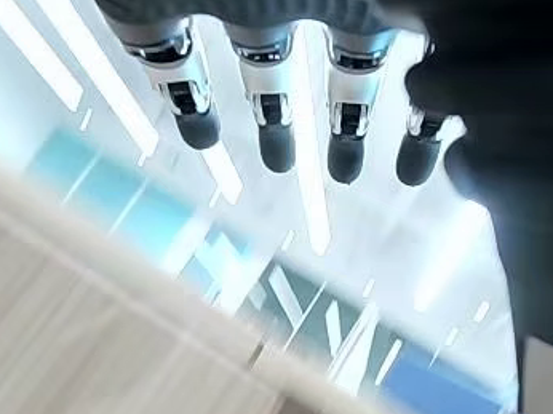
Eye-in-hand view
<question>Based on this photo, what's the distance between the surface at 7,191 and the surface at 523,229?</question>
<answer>Close to 11.5 centimetres.</answer>
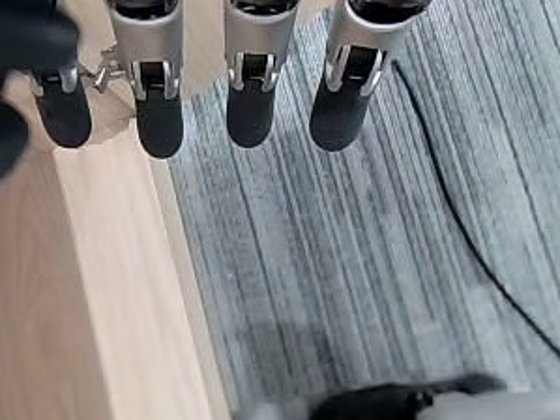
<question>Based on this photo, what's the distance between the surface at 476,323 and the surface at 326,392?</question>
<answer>Close to 15.5 centimetres.</answer>
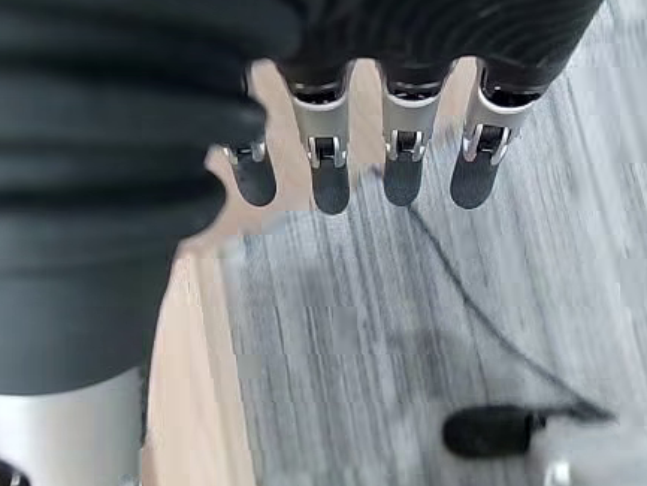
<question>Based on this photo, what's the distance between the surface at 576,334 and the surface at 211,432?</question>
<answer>Close to 47.0 centimetres.</answer>
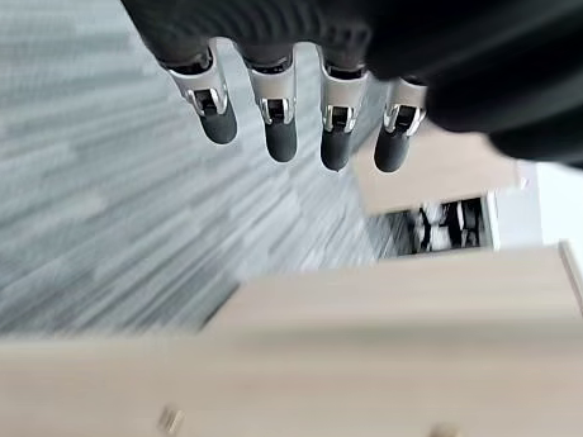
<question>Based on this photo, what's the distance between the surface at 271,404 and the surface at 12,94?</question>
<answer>Close to 80.5 centimetres.</answer>
